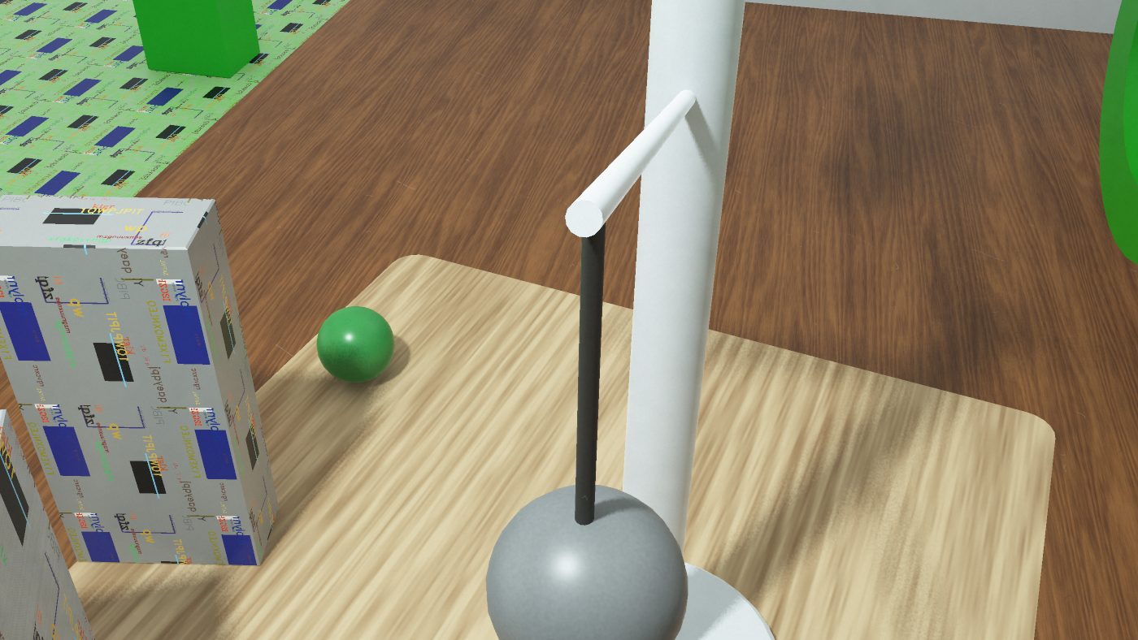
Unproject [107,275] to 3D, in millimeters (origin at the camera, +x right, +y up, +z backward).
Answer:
(-181, 17, -422)

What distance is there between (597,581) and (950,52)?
1.00 m

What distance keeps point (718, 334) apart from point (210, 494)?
1.068ft

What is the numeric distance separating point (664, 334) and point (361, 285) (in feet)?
1.34

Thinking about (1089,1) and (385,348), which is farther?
(1089,1)

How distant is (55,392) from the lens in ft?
1.50

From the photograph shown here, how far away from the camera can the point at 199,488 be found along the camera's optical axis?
0.49 m

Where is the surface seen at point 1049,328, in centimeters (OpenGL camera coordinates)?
(30.7, -0.5, -68.9)

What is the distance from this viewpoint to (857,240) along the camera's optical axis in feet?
2.53

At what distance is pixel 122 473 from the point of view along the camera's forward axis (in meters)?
0.49

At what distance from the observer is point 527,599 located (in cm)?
18.1

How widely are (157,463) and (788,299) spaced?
40.9cm

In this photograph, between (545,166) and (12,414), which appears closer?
(12,414)

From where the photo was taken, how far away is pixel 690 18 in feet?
0.94

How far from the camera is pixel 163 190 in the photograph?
817 millimetres

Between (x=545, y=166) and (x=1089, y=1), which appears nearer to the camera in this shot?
(x=545, y=166)

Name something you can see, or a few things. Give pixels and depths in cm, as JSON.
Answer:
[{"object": "box", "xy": [135, 377], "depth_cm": 45.3}]

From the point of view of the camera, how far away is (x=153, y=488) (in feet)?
1.61
